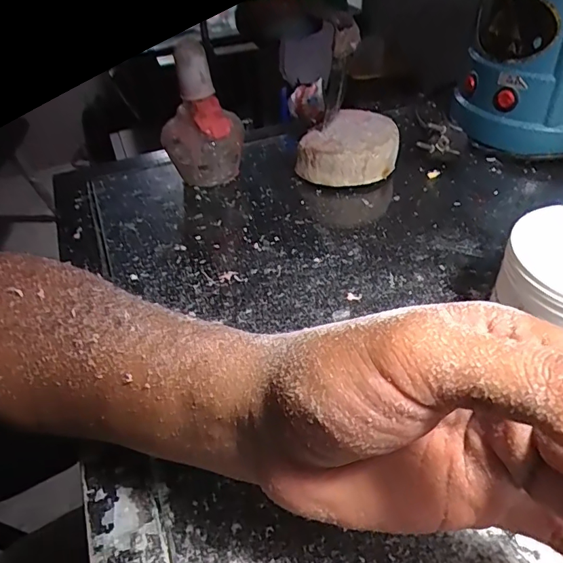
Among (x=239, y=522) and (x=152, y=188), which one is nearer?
(x=239, y=522)

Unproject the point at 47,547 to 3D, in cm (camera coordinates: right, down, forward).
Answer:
(-21.9, 24.9, 44.4)

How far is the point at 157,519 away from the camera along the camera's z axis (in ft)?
0.729

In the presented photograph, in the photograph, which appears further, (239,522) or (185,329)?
(239,522)

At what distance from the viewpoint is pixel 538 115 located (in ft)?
1.349

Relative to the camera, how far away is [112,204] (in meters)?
0.442

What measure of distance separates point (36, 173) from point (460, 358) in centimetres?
217.3

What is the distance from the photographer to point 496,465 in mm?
154

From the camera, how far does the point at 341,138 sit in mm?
403

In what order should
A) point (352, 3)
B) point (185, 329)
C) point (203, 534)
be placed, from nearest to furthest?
point (185, 329), point (203, 534), point (352, 3)

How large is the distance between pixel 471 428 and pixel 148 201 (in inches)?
14.04

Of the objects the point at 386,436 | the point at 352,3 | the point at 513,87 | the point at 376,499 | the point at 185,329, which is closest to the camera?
the point at 386,436

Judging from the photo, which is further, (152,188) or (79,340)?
(152,188)

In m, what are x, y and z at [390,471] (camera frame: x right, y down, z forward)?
(0.036, 0.063, 0.156)

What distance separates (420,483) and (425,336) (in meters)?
0.066

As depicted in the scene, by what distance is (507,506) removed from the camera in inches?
6.25

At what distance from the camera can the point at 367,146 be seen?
39.5 centimetres

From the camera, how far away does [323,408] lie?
0.132m

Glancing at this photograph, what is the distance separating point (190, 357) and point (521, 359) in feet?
0.372

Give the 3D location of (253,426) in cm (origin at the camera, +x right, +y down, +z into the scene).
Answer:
(-0.9, 4.8, 15.5)

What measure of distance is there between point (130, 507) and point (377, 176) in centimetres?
31.8

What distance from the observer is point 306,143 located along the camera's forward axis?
40.8cm

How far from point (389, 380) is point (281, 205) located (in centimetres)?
29.8
